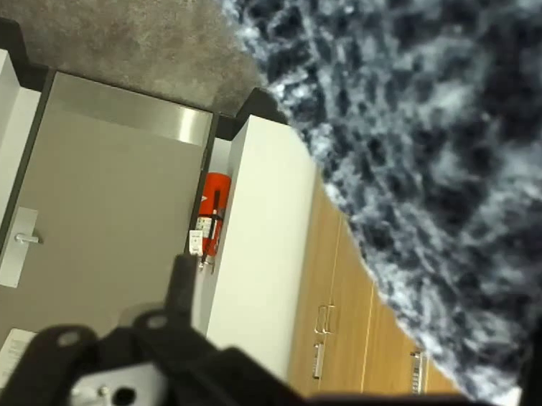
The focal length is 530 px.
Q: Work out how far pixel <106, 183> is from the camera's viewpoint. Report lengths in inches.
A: Looks like 97.5 inches.
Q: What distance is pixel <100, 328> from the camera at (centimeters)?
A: 229.0 centimeters.
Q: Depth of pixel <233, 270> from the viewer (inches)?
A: 89.2 inches, roughly.
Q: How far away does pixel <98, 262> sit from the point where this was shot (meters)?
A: The camera is 2.361 meters from pixel <98, 262>.
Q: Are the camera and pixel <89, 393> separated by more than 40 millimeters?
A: Yes.
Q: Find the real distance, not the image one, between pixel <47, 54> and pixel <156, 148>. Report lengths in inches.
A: Approximately 27.7 inches.
